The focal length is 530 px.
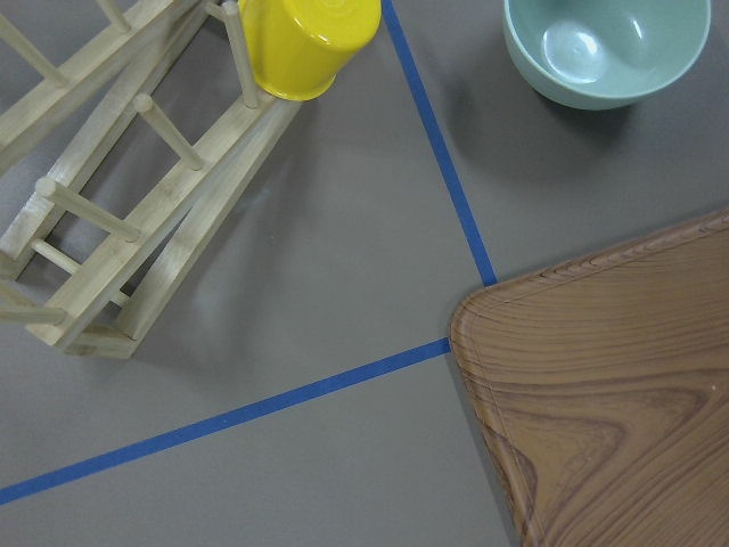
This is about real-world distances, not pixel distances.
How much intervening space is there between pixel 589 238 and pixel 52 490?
0.40 m

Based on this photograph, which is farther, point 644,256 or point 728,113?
point 728,113

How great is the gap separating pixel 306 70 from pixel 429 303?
17.0 centimetres

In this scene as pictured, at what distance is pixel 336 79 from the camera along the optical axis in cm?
39.5

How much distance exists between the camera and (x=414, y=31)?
1.315 ft

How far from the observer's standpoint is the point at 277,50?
309mm

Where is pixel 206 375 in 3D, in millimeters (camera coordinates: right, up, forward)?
(-108, -67, 361)

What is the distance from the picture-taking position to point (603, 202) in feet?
1.23

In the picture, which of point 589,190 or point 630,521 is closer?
point 630,521

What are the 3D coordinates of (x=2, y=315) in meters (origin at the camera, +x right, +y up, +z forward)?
(-0.157, -0.017, 0.228)

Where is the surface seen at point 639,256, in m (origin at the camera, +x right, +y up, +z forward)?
(0.185, 0.013, 0.356)

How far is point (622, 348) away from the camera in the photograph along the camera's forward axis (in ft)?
1.14

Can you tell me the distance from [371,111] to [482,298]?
15.9cm

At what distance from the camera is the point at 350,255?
0.37 meters

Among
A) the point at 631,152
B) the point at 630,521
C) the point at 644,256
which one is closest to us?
the point at 630,521

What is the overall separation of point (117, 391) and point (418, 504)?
0.706ft

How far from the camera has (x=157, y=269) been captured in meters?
0.36

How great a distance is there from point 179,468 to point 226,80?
10.96 inches

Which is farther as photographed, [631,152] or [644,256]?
[631,152]

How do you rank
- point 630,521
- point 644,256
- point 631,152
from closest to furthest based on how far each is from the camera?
point 630,521 < point 644,256 < point 631,152

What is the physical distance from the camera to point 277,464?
350 mm

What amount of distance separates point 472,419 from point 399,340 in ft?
0.23

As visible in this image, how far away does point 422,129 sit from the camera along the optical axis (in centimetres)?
38.8
